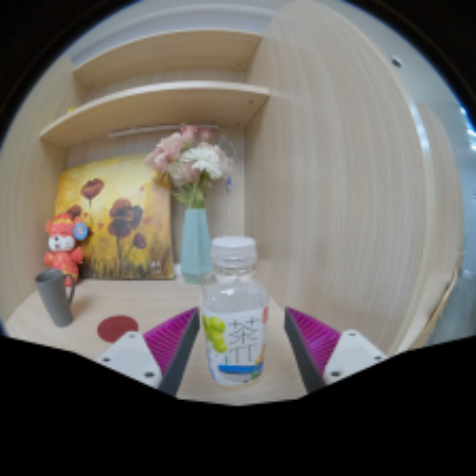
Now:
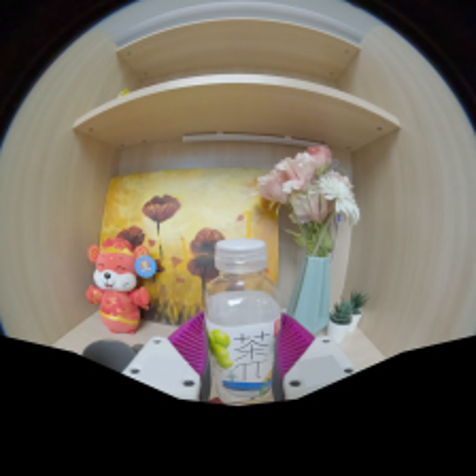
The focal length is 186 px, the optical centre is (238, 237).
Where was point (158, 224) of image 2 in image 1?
[90, 200]
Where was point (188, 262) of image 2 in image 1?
[107, 225]
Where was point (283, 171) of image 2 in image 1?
[160, 147]
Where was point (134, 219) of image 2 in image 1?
[75, 200]
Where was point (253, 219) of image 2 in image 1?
[151, 188]
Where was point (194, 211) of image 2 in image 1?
[112, 187]
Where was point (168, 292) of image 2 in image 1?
[96, 250]
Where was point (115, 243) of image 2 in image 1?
[62, 216]
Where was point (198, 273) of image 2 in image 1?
[114, 232]
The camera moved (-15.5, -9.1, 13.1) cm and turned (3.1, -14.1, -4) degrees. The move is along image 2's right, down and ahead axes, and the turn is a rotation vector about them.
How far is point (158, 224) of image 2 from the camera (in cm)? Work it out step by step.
Match in image 1: (90, 200)
Lens distortion: too large to triangulate
Depth ≈ 43.6 cm
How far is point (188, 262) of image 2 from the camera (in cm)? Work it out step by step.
Match in image 1: (107, 225)
Lens distortion: too large to triangulate
Depth ≈ 42.2 cm
